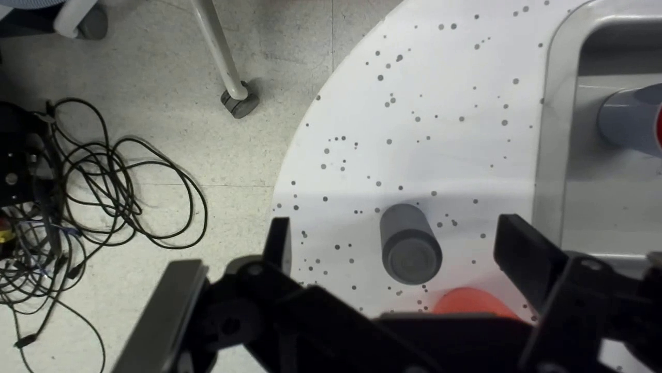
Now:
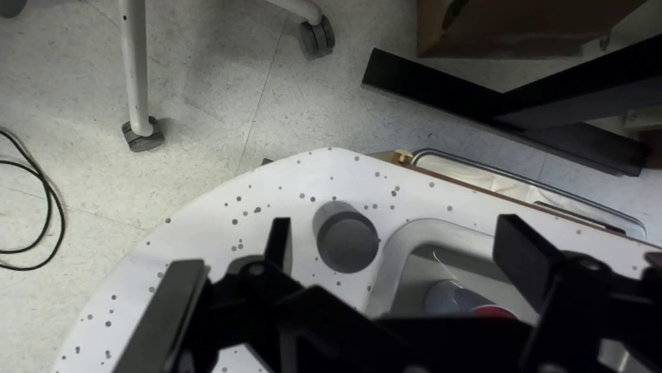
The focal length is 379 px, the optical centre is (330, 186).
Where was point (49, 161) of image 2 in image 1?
[175, 152]
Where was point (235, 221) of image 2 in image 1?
[380, 77]
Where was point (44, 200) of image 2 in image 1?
[182, 185]
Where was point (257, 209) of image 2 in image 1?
[399, 57]
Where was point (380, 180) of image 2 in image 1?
out of view
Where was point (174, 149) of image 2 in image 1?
[270, 105]
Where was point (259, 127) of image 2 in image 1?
[339, 55]
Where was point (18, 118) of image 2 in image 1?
[139, 123]
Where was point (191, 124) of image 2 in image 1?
[277, 76]
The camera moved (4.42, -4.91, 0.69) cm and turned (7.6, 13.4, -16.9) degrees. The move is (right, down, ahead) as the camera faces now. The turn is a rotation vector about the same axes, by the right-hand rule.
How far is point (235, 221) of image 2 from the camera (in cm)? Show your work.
Same point in image 1: (380, 77)
Lens distortion: small
Without the rotation = (380, 77) rotated by (-7.6, -13.4, 16.9) degrees = (313, 136)
Parallax in y = 136 - 221 = -85 px
Pixels from centre = 136 - 186 = -50 px
Depth = (focal length × move down - pixels from centre × move ahead) / parallax = (379 × (-4.91) - (-50) × 0.69) / (-85) = (-1860.89 - (-34.5)) / (-85) = -1826.39 / (-85) = 21.5 cm
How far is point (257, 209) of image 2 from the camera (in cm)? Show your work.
Same point in image 1: (399, 57)
Lens distortion: small
Without the rotation = (399, 57) rotated by (-7.6, -13.4, 16.9) degrees = (335, 124)
Parallax in y = 124 - 209 = -85 px
Pixels from centre = 124 - 186 = -62 px
Depth = (focal length × move down - pixels from centre × move ahead) / parallax = (379 × (-4.91) - (-62) × 0.69) / (-85) = (-1860.89 - (-42.78)) / (-85) = -1818.11 / (-85) = 21.4 cm
